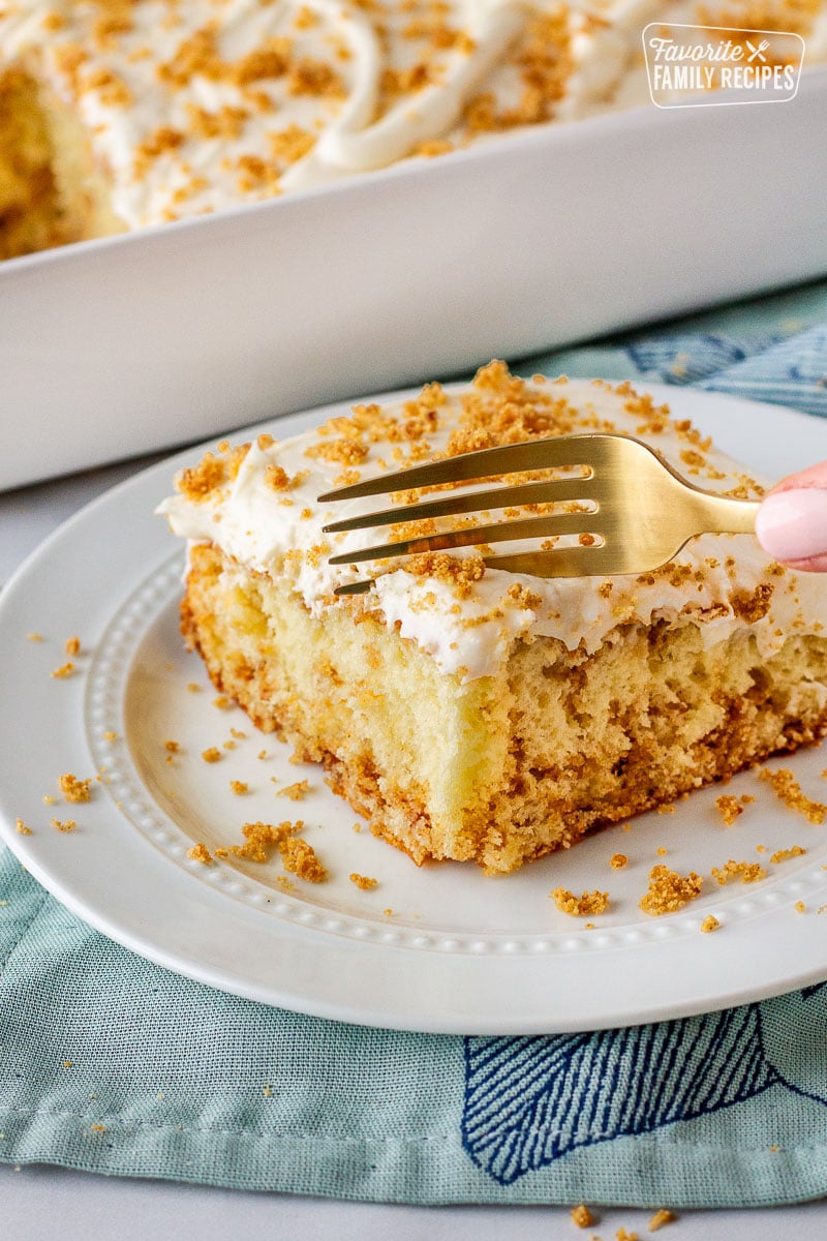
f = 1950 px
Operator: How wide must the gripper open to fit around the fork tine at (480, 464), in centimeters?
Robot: 0.5 cm
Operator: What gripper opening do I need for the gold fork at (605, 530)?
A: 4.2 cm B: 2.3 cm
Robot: B
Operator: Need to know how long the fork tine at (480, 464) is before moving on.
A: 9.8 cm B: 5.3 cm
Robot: B
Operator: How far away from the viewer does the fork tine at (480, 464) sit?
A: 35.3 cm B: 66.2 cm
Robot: A
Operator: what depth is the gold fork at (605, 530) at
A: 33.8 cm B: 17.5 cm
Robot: A
